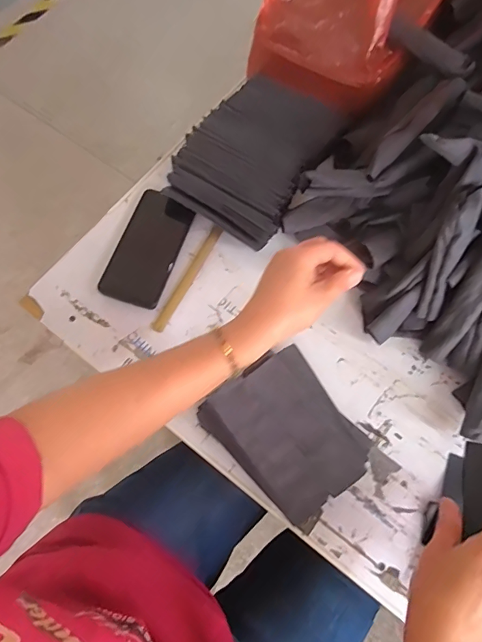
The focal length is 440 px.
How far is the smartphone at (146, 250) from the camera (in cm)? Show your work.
Edge pixels: (174, 200), (122, 302)
Physical span across the view: about 15.0 cm
Span in the image = sqrt((174 - 122)^2 + (302 - 200)^2) = 114 px
Distance from the camera = focal length * physical span / span in the image = 440 * 15.0 / 114 = 57.9 cm
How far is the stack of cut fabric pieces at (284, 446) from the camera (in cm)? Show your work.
Edge pixels: (240, 376), (335, 496)
Physical span across the view: about 16.5 cm
Span in the image = sqrt((335 - 240)^2 + (496 - 376)^2) = 153 px
Distance from the camera = focal length * physical span / span in the image = 440 * 16.5 / 153 = 47.5 cm
